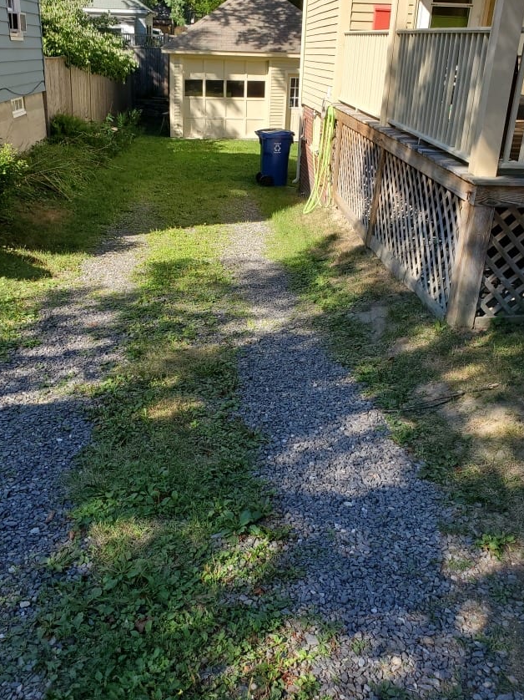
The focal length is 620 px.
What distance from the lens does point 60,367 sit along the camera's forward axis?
16.3 ft

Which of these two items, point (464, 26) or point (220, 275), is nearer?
point (220, 275)

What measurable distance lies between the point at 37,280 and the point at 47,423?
307 cm

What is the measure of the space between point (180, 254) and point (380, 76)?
3.27 metres

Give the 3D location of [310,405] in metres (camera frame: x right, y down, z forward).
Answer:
(0.35, 0.40, 4.55)

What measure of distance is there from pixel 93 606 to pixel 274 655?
83cm

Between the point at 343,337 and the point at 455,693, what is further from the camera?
the point at 343,337

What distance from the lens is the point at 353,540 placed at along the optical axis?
128 inches

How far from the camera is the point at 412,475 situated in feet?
12.3

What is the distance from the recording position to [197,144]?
18.3 meters

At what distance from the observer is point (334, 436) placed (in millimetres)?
4154

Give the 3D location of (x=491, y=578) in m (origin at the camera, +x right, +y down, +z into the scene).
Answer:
(1.07, 1.07, 3.00)

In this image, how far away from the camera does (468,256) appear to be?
487 centimetres

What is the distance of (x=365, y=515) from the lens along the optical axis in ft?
11.2

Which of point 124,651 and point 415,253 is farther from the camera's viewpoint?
point 415,253

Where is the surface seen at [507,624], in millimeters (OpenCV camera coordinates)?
(1053, 1174, 2760)

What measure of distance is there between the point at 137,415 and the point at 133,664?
1961 millimetres

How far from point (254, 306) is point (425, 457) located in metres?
2.96

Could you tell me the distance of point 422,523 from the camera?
133 inches

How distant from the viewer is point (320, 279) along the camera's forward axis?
23.3 ft

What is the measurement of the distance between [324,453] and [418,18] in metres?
7.77

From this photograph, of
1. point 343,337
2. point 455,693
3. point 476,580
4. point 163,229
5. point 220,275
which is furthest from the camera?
point 163,229

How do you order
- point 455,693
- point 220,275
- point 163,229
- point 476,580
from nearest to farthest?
1. point 455,693
2. point 476,580
3. point 220,275
4. point 163,229
